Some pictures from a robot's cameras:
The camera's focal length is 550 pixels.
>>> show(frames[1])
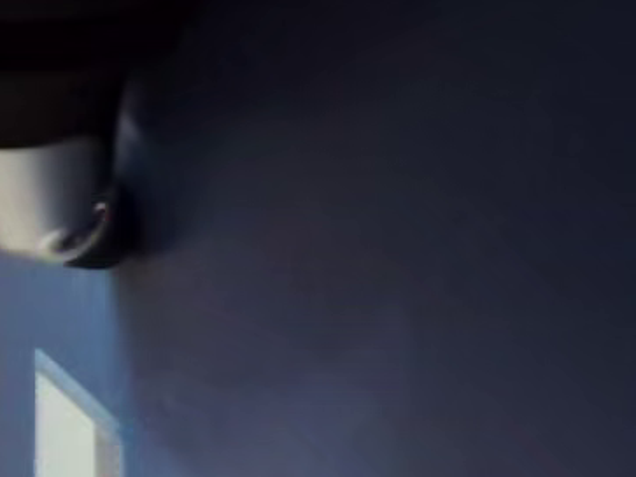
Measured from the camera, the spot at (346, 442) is 2.8 inches away.
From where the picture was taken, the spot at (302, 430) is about 3.0 inches away.
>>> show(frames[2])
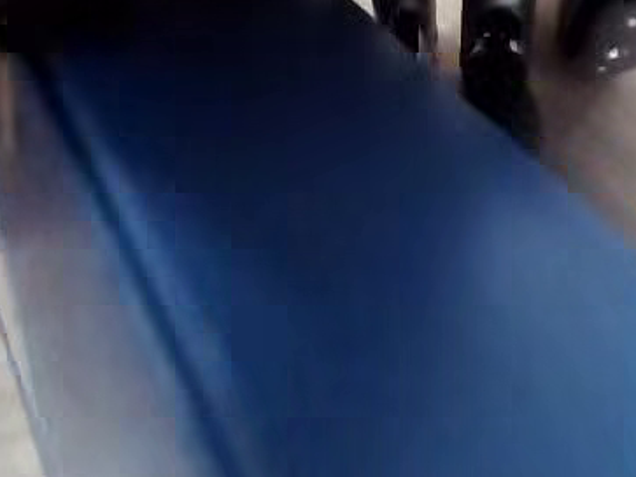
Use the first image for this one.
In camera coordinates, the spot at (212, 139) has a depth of 3.2 inches.
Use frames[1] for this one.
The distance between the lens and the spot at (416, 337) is 2.4 inches.
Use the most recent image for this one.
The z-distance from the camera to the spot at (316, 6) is 4.0 inches.
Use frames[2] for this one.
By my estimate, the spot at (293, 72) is 3.2 inches from the camera.
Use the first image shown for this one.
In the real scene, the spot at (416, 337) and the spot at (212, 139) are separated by 1.7 inches, point to point.
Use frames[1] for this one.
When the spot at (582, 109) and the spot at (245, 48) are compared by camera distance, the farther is the spot at (245, 48).
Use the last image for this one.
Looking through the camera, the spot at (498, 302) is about 2.4 inches away.
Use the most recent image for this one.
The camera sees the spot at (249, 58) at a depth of 3.3 inches.
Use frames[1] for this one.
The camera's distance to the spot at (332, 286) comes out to 2.7 inches.
